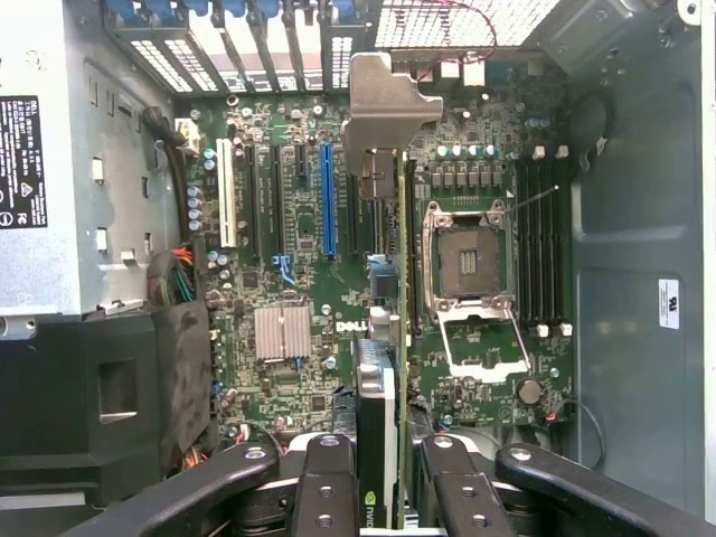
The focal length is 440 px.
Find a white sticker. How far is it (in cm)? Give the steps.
Pixel: (669, 307)
Edge pixels: (669, 280), (669, 328)
Span in the image = 328 - 280 = 48 px
Physical span ≈ 3.0 cm
Distance = focal length × physical span / span in the image = 440 × 3.0 / 48 = 27.5 cm
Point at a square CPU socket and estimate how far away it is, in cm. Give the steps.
Pixel: (468, 251)
Edge pixels: (469, 228), (469, 297)
Span in the image = 297 - 228 = 69 px
Physical span ≈ 5.7 cm
Distance = focal length × physical span / span in the image = 440 × 5.7 / 69 = 36.3 cm
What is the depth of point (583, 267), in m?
0.364
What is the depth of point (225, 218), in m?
0.352
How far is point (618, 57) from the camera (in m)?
0.291
